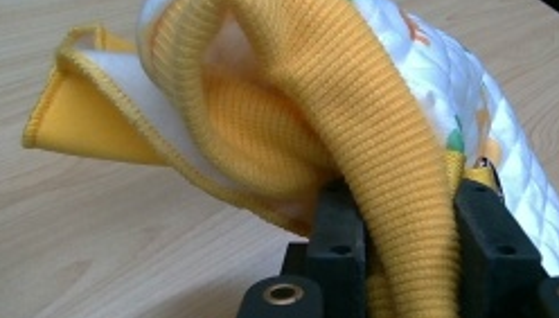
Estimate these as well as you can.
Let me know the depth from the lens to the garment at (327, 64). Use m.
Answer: About 0.09 m from the camera.
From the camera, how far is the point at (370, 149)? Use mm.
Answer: 87 mm or so.
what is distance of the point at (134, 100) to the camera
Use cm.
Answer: Close to 11 cm.
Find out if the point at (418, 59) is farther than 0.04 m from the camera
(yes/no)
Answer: yes
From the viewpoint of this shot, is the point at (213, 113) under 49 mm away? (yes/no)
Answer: no
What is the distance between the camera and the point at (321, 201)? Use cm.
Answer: It's roughly 10 cm from the lens.
